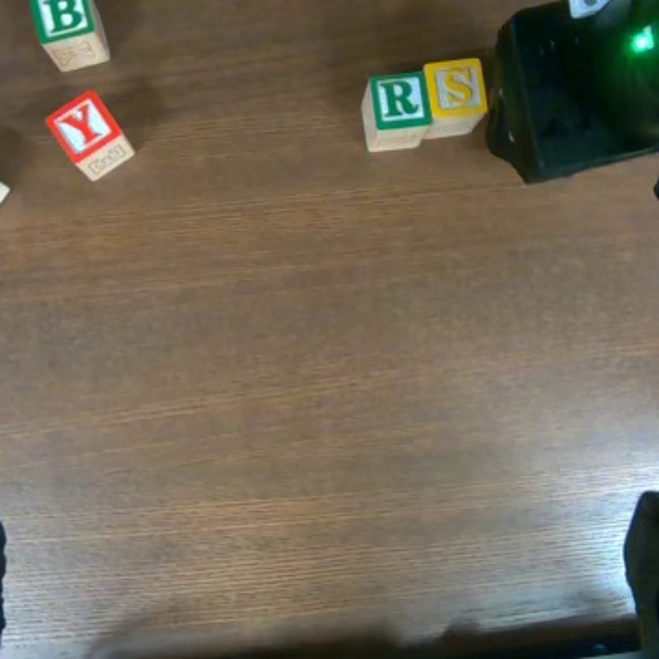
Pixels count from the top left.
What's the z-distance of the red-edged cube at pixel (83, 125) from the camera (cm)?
30.8 cm
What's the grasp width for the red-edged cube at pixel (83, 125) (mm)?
30 mm
